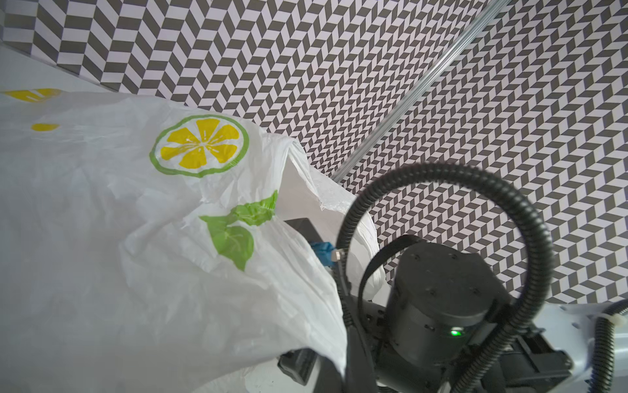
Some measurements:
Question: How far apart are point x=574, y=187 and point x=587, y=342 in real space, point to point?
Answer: roughly 61.4 cm

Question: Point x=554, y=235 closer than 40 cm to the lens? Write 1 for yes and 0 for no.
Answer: 0

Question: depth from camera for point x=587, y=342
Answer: roughly 17.3 cm

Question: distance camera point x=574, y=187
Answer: roughly 57.7 cm

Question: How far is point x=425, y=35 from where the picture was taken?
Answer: roughly 68.5 cm

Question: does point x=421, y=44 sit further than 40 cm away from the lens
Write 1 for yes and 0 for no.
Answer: 1

